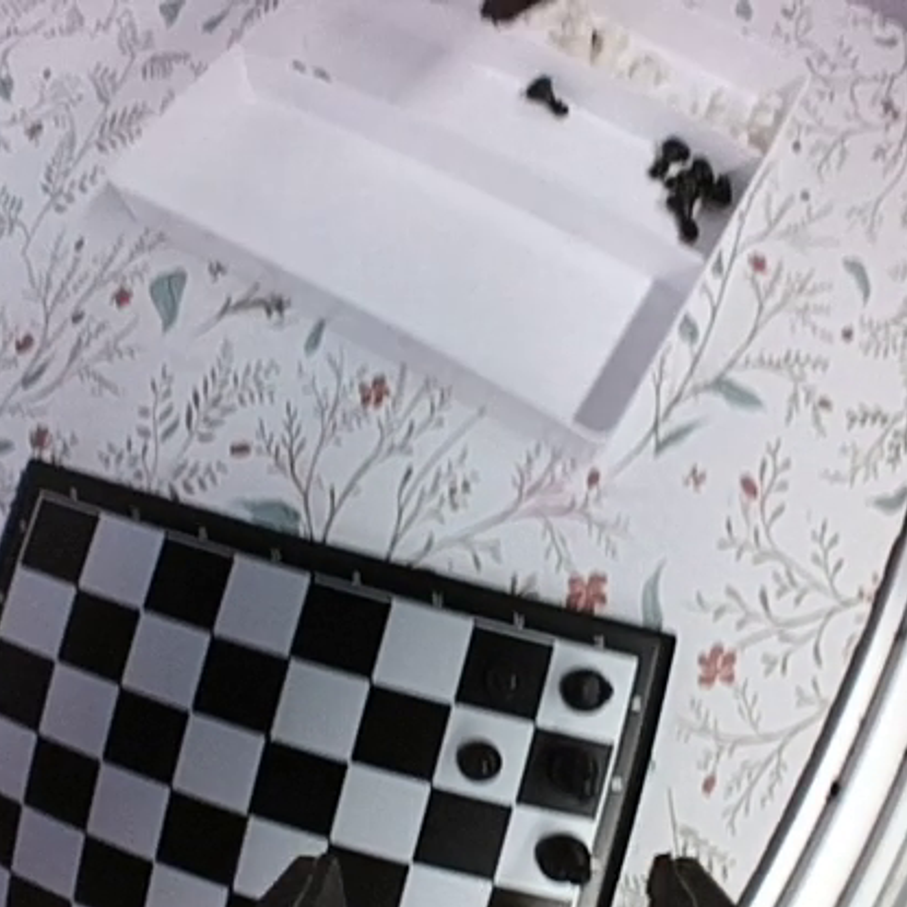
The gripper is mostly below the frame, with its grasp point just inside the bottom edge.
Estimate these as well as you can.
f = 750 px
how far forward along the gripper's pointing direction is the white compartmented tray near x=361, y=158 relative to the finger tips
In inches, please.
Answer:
12.6 in more.
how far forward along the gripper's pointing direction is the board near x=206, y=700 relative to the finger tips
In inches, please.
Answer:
5.7 in more.
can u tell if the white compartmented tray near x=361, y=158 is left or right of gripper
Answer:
I'd say left.
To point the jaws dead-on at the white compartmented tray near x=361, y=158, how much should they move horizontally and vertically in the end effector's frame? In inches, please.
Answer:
It's 2.7 in to the left and 4.0 in up.
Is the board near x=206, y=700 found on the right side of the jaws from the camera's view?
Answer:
No.
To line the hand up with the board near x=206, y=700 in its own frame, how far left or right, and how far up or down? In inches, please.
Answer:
To center the board near x=206, y=700 on the tool axis, the gripper moves 4.3 in to the left and 3.6 in down.
